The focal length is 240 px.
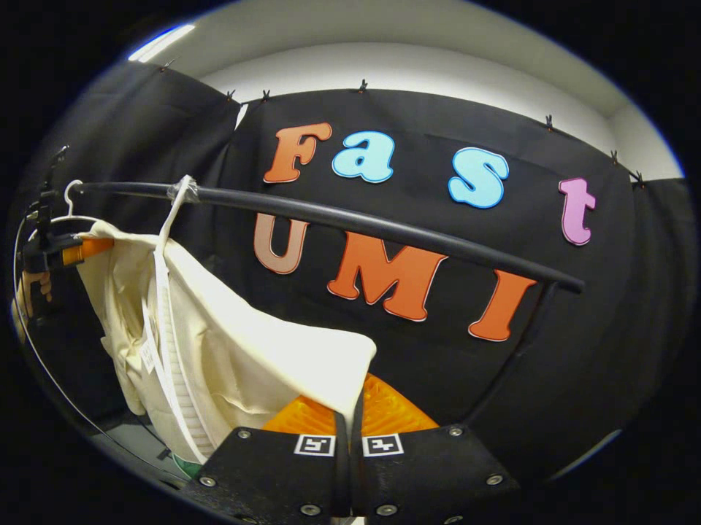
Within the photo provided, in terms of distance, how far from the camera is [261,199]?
0.628 ft

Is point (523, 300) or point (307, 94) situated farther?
point (307, 94)

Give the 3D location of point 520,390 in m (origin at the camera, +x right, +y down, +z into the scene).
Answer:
(0.642, 0.537, 0.567)

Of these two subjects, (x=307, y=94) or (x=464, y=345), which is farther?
(x=307, y=94)

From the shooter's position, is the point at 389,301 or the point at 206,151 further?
the point at 206,151

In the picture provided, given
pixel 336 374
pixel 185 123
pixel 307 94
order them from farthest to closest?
pixel 307 94 > pixel 185 123 > pixel 336 374

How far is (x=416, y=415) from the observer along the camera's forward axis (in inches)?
3.30

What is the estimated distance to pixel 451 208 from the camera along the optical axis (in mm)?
692

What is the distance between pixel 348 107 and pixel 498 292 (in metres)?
1.034

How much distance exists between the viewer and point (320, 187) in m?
0.864

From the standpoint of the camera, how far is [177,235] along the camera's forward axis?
911 mm

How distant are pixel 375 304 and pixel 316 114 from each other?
3.235 feet

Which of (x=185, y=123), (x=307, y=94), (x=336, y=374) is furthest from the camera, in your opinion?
(x=307, y=94)

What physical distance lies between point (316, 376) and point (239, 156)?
1.309 meters

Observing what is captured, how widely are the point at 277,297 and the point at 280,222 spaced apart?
14.21 inches

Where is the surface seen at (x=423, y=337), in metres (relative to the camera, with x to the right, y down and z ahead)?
(0.248, 0.286, 0.717)

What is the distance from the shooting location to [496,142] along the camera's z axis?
0.618 m

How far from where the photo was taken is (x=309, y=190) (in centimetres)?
88.0

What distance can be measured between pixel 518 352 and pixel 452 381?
55.1 centimetres

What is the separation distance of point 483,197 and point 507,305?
1.330 feet

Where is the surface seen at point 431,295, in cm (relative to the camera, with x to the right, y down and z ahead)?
(26.4, 12.1, 71.5)

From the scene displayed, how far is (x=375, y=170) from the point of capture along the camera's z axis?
785mm

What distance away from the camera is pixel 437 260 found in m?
0.709
